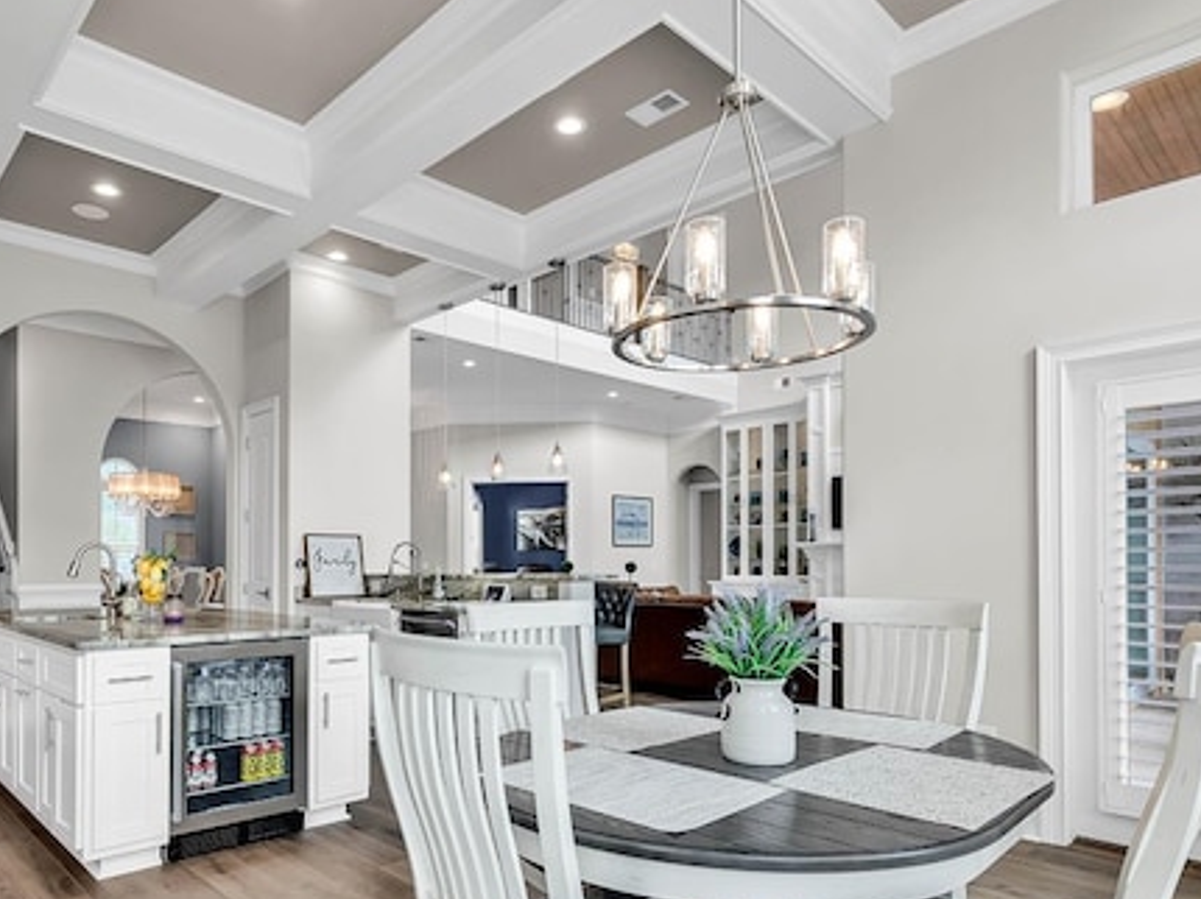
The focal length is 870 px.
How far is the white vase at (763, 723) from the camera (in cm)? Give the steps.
Opposite edges: (758, 679), (758, 768)
True size ≈ 18.9 cm
Apparent size = 768 − 679 = 89 px
Depth = focal length × true size / apparent size = 870 × 18.9 / 89 = 184.8 cm
